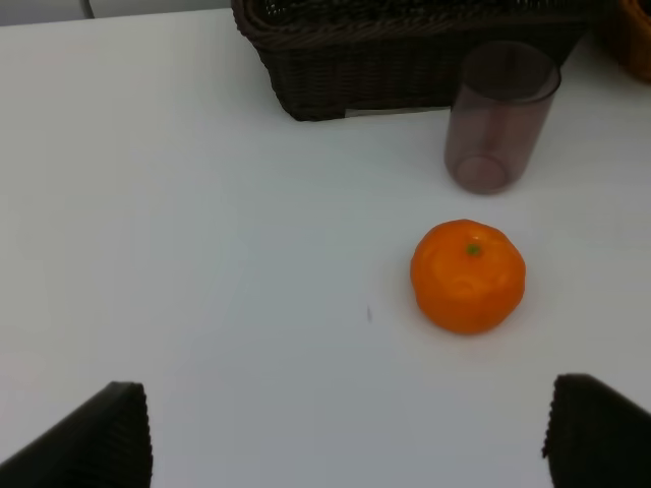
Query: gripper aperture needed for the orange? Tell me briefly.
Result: Looks like 3 in.
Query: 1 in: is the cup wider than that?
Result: yes
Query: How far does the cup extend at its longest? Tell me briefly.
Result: I'd guess 5 in.
